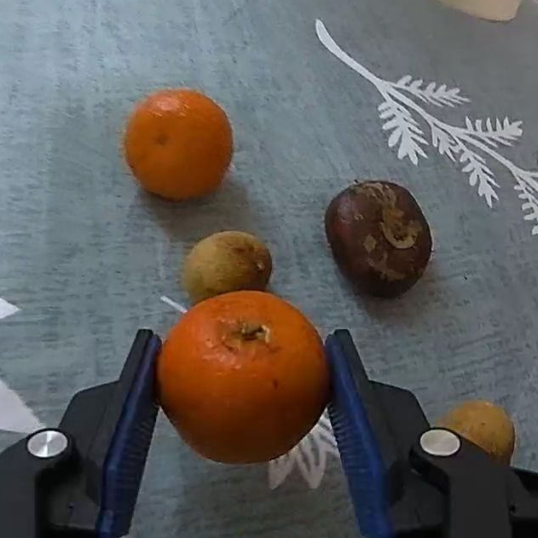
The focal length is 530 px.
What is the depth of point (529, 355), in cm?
17.3
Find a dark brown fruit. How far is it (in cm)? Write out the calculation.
Position in the image: (379, 238)
Endpoints: (353, 184), (406, 291)
Size in the image = sqrt((406 - 353)^2 + (291 - 184)^2) = 119 px
True size: about 4.1 cm
Distance = focal length * true size / size in the image = 530 * 4.1 / 119 = 18.3 cm
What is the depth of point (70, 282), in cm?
16.5
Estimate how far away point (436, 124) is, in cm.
24.9
